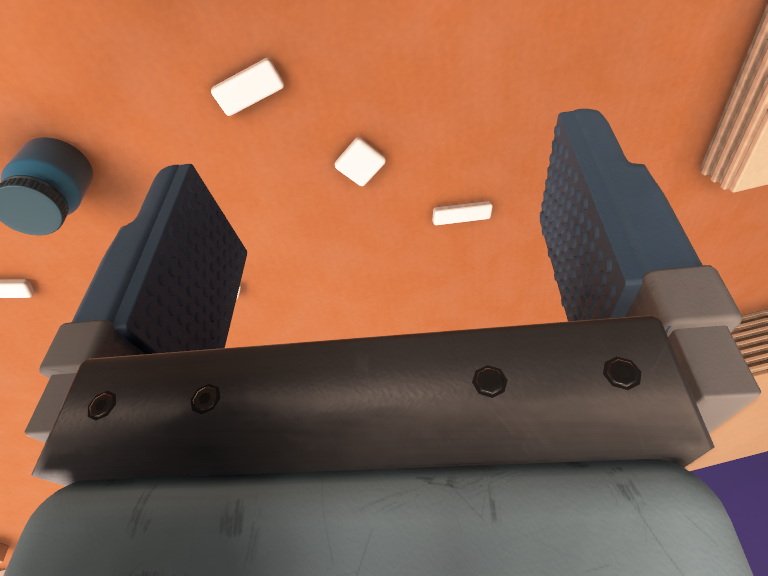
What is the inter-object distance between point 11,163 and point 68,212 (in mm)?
44

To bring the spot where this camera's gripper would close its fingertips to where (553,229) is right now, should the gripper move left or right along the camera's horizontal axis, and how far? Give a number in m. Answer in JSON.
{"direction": "right", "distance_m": 0.047}

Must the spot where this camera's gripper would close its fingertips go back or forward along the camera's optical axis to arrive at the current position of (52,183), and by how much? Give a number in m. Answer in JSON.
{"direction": "forward", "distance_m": 0.177}

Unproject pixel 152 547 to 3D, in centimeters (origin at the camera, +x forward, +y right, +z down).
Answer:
(5.6, -3.0, 3.3)

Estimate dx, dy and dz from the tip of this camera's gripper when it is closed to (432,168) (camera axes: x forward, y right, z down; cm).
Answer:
(27.9, 4.7, -8.3)

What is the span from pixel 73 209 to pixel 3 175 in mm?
44

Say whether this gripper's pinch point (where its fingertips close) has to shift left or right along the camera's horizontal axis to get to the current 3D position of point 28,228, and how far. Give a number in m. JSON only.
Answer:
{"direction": "left", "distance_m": 0.245}

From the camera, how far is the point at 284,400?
66 mm

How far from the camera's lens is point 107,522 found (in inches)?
2.33

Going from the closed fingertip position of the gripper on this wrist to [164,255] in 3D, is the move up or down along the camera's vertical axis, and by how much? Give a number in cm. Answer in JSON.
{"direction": "down", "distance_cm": 2.0}

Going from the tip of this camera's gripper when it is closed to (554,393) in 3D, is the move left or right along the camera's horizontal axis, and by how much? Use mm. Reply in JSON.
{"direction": "right", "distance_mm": 25}

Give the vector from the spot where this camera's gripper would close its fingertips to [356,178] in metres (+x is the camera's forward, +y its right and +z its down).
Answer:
(0.261, -0.022, -0.069)

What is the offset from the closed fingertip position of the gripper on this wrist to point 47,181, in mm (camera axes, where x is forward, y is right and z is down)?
(175, -229, -46)

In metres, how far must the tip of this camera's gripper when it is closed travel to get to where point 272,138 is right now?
0.266

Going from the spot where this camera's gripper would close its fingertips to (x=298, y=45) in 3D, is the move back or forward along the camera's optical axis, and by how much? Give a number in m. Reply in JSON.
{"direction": "forward", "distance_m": 0.189}

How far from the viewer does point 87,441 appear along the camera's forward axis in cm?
6.7

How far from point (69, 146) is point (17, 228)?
0.235 feet

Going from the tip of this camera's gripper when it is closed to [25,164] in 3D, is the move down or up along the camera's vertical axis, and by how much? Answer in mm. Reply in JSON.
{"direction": "up", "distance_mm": 56}

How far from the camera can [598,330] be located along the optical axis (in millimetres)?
65

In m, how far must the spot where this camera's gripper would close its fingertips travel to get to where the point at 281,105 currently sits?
0.256
